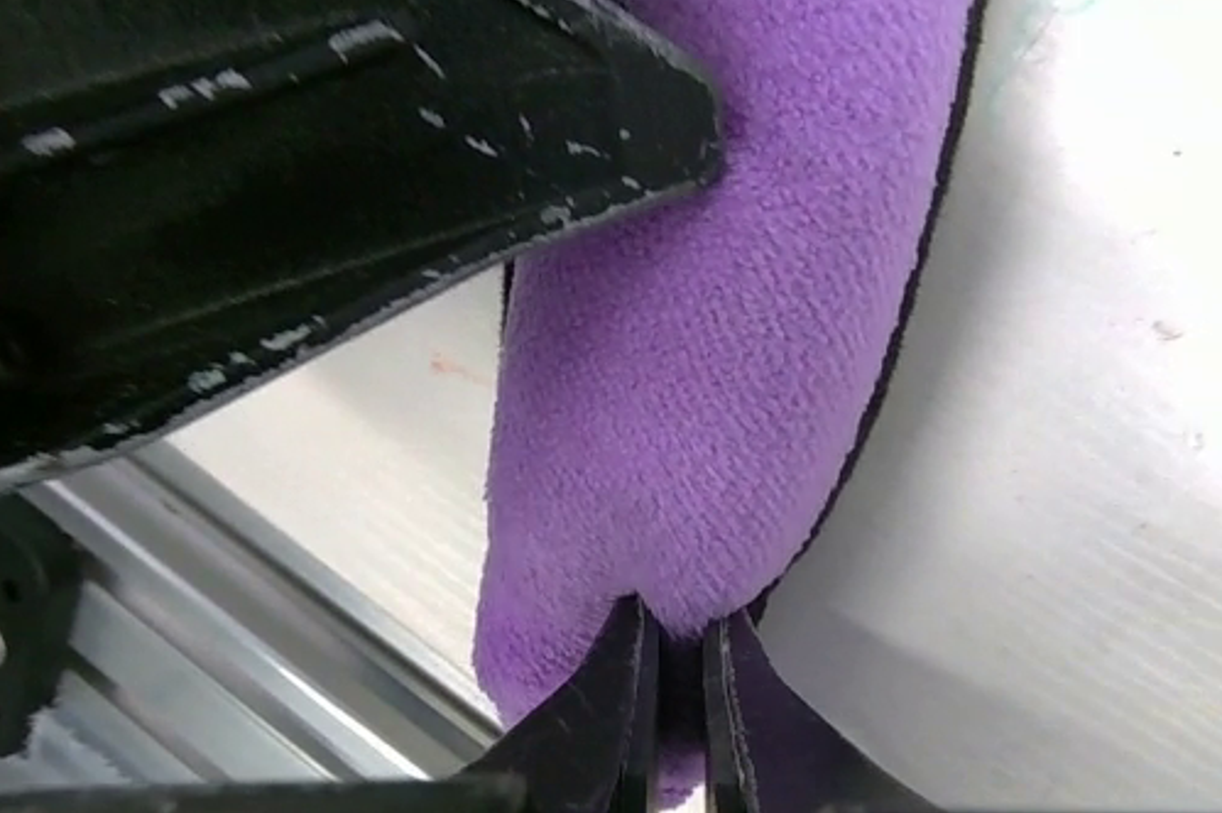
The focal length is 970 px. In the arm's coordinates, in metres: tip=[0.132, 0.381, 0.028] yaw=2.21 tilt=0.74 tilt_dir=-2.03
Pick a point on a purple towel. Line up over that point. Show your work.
Purple towel: at (699, 348)
Going straight down, the gripper lands at: (731, 583)
Offset right in the image ≈ 0.012 m (measured parallel to the ground, though from here the point appears left of the landing spot)
Offset up in the image ≈ 0.043 m
Image right, in the arm's axes = (cos(yaw), sin(yaw)) = (cos(2.21), sin(2.21)) = (-0.597, 0.803)
Image up, in the arm's axes = (-sin(yaw), cos(yaw)) = (-0.803, -0.597)
Move = offset right × image right + offset up × image up = 0.012 × (-0.597, 0.803) + 0.043 × (-0.803, -0.597) = (-0.042, -0.016) m
Target = tip + move = (0.132, 0.381) + (-0.042, -0.016) = (0.090, 0.365) m
Distance to move = √((-0.042)² + (-0.016)²) = 0.045 m
Lined up already (within 0.02 m)? 0.045 ≥ 0.02, so no
